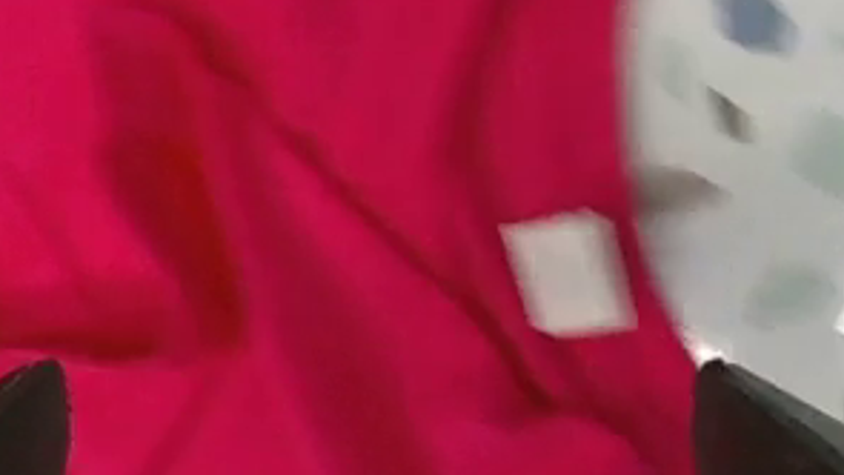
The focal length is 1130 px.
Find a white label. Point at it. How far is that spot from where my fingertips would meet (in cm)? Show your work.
Where the fingertips would meet: at (375, 388), depth ≈ 14.9 cm
White label: at (565, 256), depth ≈ 25.3 cm
Ahead = object depth − fingertip depth = 25.3 − 14.9 = 10.4 cm
Right of the fingertips ≈ 4.1 cm
Down from the fingertips ≈ -1.7 cm
Straight-line distance = √(ahead² + right² + down²) = √(10.4² + 4.1² + (-1.7)²) = 11.3 cm
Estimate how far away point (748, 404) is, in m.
0.13
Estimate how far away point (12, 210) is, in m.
0.30
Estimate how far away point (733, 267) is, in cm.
25.7
